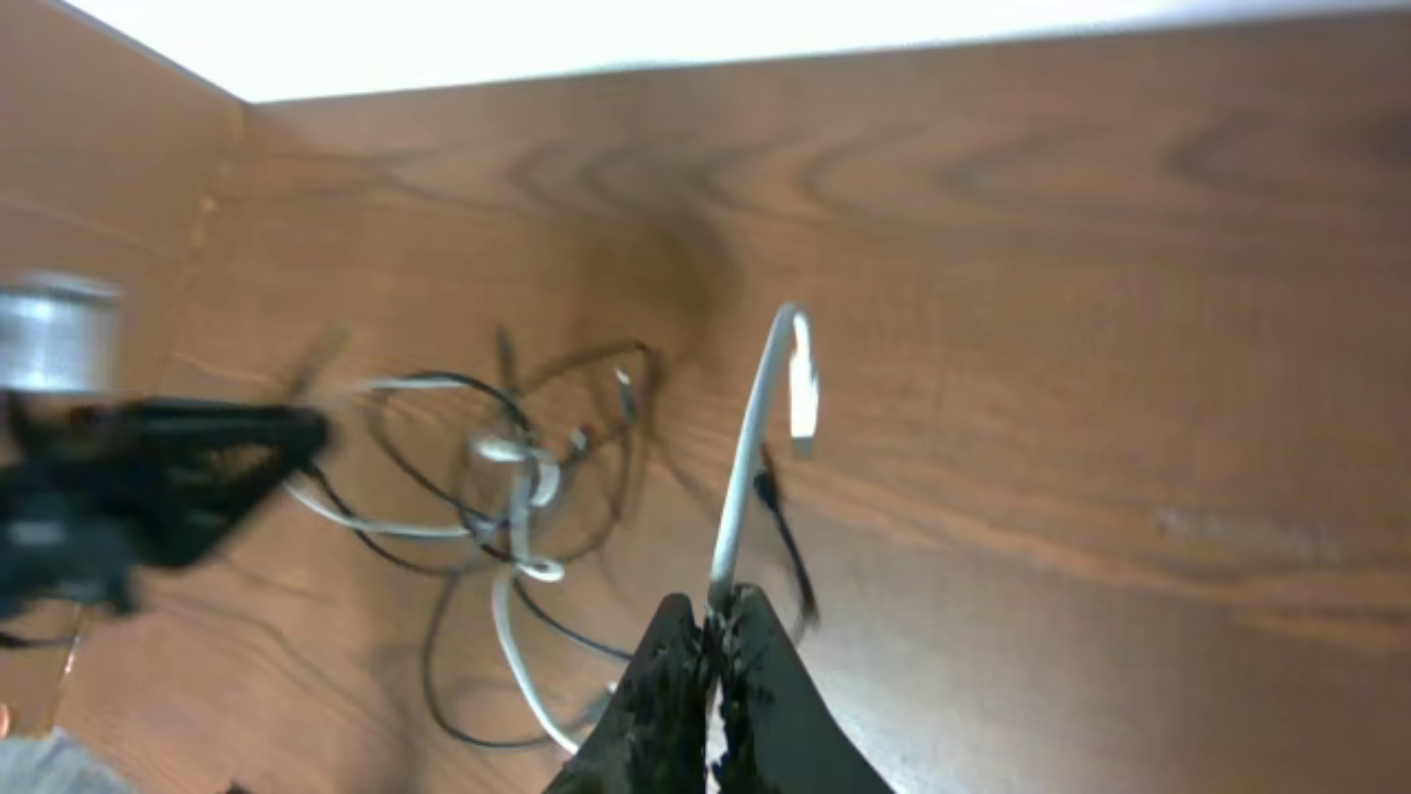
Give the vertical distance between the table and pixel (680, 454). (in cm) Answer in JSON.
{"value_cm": 0.0}
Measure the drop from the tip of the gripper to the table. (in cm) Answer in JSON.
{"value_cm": 38.8}
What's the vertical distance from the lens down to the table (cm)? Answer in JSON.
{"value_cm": 47.8}
